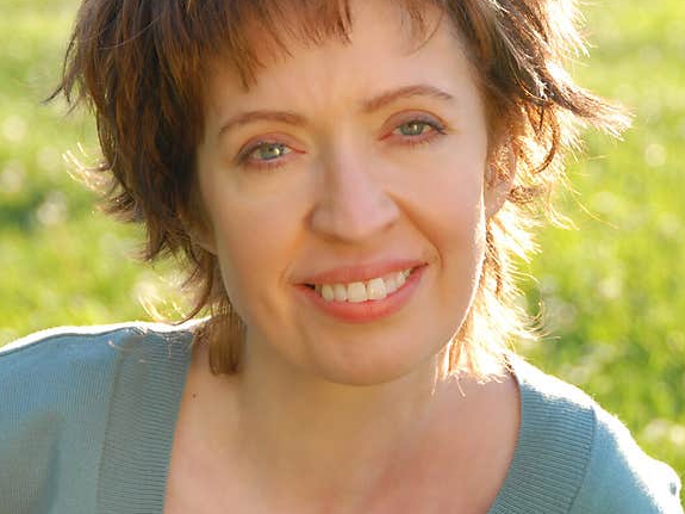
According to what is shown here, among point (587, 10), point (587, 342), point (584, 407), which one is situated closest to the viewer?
point (584, 407)

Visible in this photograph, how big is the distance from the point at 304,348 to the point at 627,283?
2559 mm

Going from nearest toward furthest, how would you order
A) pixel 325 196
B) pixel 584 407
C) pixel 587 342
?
1. pixel 325 196
2. pixel 584 407
3. pixel 587 342

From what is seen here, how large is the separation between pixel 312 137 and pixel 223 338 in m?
0.65

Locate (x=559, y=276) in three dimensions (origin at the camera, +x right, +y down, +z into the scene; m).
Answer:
(0.74, 0.06, 4.90)

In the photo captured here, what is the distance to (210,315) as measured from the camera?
9.79ft

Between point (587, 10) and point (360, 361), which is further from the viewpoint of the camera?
point (587, 10)

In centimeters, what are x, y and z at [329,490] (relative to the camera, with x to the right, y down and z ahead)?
(-3, 45, 281)

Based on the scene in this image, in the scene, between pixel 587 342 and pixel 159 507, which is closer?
pixel 159 507

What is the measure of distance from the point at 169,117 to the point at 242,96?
20 cm

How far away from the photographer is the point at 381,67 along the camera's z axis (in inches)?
93.4

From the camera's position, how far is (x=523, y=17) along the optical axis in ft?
8.60

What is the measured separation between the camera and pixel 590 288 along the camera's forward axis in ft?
15.8

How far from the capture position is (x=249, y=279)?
8.12 ft

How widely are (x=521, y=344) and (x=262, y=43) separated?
2195mm

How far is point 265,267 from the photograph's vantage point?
2447 millimetres

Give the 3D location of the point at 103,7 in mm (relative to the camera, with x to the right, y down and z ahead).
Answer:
(-434, -451, 2618)

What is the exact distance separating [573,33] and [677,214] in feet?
9.10

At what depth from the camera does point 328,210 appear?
236 cm

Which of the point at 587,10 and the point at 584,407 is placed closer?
the point at 584,407

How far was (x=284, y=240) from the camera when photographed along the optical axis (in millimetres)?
2416

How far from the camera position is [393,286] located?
8.08ft

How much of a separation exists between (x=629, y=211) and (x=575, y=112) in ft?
9.10
